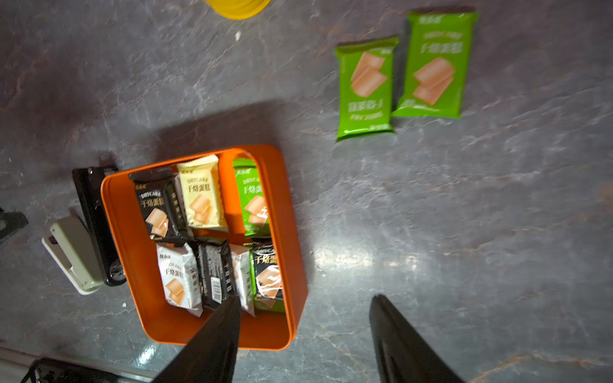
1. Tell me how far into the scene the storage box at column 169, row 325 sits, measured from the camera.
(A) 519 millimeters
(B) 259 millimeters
B
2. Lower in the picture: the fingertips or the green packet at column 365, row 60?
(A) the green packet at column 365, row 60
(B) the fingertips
B
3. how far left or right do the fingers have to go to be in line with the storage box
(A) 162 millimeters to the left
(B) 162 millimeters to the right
A
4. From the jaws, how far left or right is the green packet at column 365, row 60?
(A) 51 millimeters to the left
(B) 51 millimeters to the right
B
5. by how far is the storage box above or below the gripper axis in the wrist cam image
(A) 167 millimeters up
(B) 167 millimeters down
B
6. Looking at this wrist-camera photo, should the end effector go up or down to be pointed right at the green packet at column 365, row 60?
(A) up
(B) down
A
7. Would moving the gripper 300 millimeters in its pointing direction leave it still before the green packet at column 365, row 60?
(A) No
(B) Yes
A
